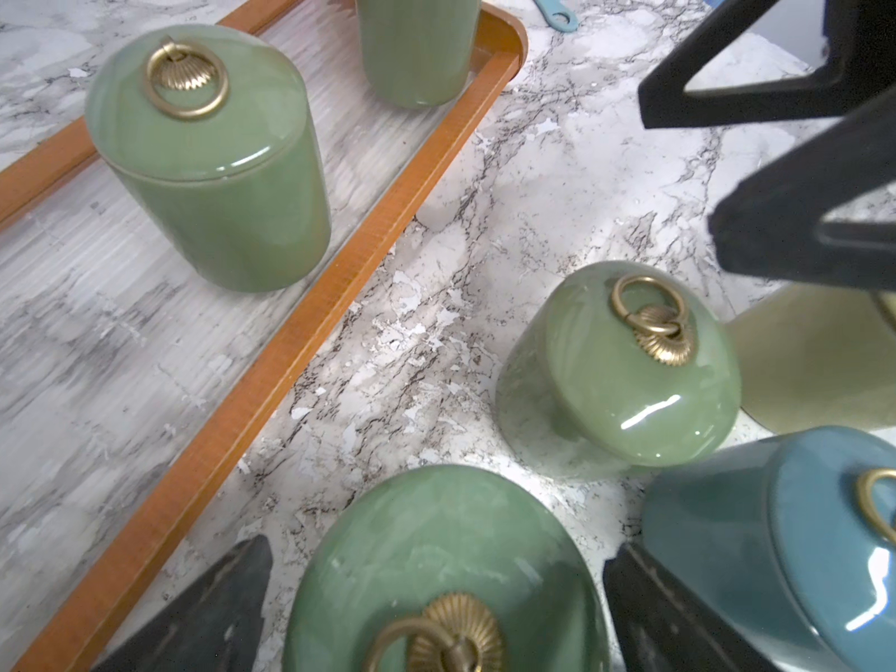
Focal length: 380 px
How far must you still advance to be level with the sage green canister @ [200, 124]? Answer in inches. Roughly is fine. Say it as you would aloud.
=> three inches
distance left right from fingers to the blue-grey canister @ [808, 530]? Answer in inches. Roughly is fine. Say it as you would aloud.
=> right five inches
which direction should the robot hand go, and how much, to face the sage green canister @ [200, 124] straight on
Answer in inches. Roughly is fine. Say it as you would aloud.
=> left three inches; up four inches
